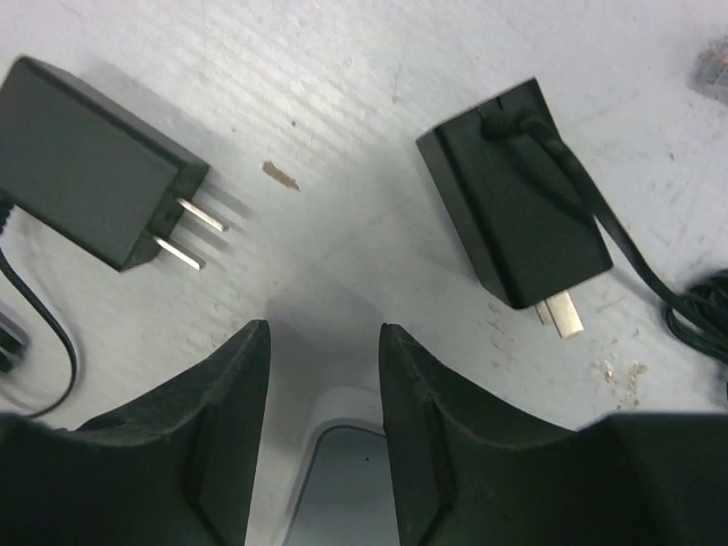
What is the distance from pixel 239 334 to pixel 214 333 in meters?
0.029

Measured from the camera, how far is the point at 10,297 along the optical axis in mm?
148

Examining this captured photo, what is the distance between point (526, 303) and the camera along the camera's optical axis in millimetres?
119

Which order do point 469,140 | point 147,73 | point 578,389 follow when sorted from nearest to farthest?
point 469,140 < point 147,73 < point 578,389

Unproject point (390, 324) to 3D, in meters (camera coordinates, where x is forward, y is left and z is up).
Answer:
(0.142, -0.007, -0.015)

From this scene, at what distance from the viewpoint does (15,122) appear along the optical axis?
11.6 cm

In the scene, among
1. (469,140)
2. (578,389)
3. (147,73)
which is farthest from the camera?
(578,389)

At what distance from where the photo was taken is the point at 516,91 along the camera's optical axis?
0.364 ft

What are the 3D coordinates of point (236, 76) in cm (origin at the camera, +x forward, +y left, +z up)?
(14.0, 3.7, 5.7)

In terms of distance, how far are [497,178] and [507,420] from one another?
0.058 metres

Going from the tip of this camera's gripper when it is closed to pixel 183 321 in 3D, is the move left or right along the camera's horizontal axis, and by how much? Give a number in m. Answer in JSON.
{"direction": "left", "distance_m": 0.044}

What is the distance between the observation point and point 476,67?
14.2 centimetres

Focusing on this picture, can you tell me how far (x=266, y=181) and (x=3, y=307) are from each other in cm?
9.4

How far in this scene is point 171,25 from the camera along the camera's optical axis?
0.136 m

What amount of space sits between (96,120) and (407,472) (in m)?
0.108

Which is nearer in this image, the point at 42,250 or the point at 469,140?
the point at 469,140

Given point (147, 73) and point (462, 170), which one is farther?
point (147, 73)

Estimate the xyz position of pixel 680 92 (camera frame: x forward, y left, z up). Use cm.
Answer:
(14.5, -9.0, 5.1)

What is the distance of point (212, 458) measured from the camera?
73 mm

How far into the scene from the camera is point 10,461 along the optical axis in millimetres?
32

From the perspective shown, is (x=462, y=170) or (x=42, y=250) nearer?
(x=462, y=170)

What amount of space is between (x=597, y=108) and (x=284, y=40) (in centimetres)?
9.1

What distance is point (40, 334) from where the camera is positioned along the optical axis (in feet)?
0.495

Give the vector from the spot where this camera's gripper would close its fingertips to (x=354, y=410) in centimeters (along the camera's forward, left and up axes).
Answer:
(1.0, -0.9, -2.6)

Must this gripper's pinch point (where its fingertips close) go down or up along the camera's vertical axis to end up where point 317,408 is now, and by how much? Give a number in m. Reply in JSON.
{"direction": "down", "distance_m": 0.026}

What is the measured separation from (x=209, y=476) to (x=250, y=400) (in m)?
0.038

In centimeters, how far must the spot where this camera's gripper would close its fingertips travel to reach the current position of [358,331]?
1.2
